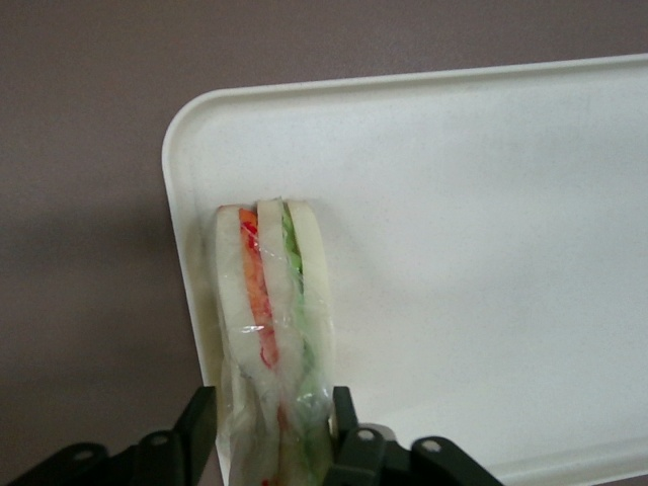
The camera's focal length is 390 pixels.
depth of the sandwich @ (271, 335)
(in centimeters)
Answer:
It's roughly 15.5 cm from the lens.
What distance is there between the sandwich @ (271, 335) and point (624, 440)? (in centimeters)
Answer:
~27.2 cm
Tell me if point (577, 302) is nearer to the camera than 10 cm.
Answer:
no
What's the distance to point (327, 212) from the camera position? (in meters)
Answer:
Depth: 0.216 m.
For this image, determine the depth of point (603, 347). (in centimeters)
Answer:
Close to 25.5 cm.
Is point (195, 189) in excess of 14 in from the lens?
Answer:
no
